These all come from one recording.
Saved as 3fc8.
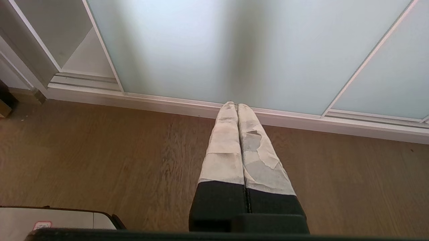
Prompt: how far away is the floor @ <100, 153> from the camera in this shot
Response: That's 30.7 inches.

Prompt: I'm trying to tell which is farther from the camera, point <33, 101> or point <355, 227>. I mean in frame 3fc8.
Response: Point <33, 101>, by depth.

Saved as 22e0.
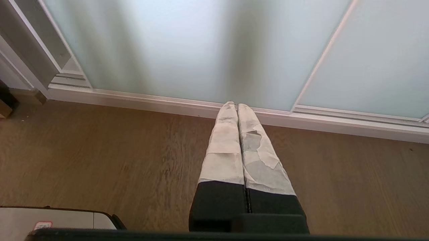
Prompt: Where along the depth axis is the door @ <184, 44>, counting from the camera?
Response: I'd say 25.1 inches.

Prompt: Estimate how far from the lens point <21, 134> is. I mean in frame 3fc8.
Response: 31.3 inches or so.

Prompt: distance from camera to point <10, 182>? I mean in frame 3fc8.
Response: Point <10, 182> sits about 27.6 inches away.

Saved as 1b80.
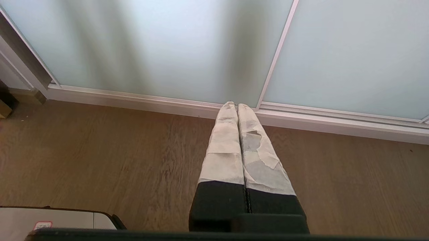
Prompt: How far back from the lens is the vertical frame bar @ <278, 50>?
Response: Roughly 24.5 inches from the viewpoint.

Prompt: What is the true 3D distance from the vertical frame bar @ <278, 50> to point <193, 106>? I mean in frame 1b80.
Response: They're about 15.1 inches apart.

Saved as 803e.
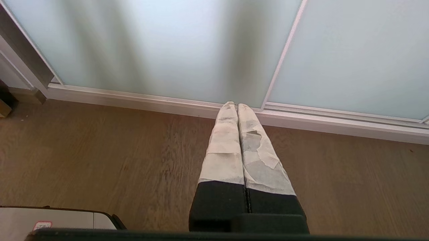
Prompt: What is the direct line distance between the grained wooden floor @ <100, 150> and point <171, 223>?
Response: My estimate is 14.6 inches.

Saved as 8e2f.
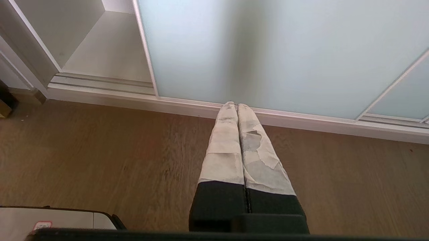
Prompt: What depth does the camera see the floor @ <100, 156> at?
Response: Looks like 30.5 inches.

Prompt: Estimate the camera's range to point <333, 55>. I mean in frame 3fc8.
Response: Approximately 24.3 inches.

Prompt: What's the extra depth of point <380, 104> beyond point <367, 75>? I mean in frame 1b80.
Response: Depth difference is 4.7 inches.

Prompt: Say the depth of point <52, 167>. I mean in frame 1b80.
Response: Depth: 29.1 inches.

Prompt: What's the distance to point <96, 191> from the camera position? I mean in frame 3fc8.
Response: 27.9 inches from the camera.

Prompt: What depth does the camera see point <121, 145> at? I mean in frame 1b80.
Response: Depth: 31.7 inches.

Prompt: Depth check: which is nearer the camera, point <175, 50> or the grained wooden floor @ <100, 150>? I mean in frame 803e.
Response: Going with point <175, 50>.

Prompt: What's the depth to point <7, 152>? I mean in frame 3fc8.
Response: About 29.7 inches.

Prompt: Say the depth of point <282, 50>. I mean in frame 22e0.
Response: That's 24.6 inches.

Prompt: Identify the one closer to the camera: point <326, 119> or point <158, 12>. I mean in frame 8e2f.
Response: That's point <158, 12>.

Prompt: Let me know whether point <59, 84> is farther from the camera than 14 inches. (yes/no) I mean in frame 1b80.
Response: yes

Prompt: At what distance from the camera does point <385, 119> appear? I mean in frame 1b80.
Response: Maybe 33.8 inches.

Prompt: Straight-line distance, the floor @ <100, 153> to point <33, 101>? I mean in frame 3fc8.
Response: Around 15.0 inches, point to point.

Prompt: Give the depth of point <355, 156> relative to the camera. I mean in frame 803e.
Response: Point <355, 156> sits about 33.9 inches away.

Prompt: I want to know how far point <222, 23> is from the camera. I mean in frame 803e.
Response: 22.6 inches from the camera.

